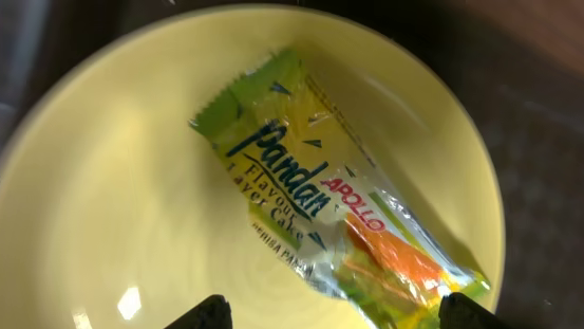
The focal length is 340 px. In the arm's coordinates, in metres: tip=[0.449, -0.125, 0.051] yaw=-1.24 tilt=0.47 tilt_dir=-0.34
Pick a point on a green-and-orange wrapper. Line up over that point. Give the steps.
Green-and-orange wrapper: at (331, 229)
Where the gripper would land: (300, 270)
Error right in the image ≈ 0.012 m
Error up in the image ≈ 0.015 m
Image right, in the arm's axes = (cos(yaw), sin(yaw)) = (cos(-1.24), sin(-1.24)) = (0.325, -0.946)
Image up, in the arm's axes = (-sin(yaw), cos(yaw)) = (0.946, 0.325)
Move = error right × image right + error up × image up = 0.012 × (0.325, -0.946) + 0.015 × (0.946, 0.325) = (0.018, -0.006) m
Goal = tip + move = (0.449, -0.125) + (0.018, -0.006) = (0.467, -0.131) m
Distance to move = √(0.018² + (-0.006)²) = 0.019 m
Already lined up (within 0.02 m)? 0.019 < 0.02, so yes
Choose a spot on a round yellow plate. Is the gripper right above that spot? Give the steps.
Round yellow plate: at (118, 212)
Where the gripper would land: (300, 270)
Error right in the image ≈ -0.064 m
Error up in the image ≈ 0.022 m
Image right, in the arm's axes = (cos(yaw), sin(yaw)) = (cos(-1.24), sin(-1.24)) = (0.325, -0.946)
Image up, in the arm's axes = (-sin(yaw), cos(yaw)) = (0.946, 0.325)
Move = error right × image right + error up × image up = -0.064 × (0.325, -0.946) + 0.022 × (0.946, 0.325) = (0.000, 0.068) m
Goal = tip + move = (0.449, -0.125) + (0.000, 0.068) = (0.449, -0.057) m
Distance to move = √(0.000² + 0.068²) = 0.068 m
Lined up (within 0.02 m)? 0.068 ≥ 0.02, so no
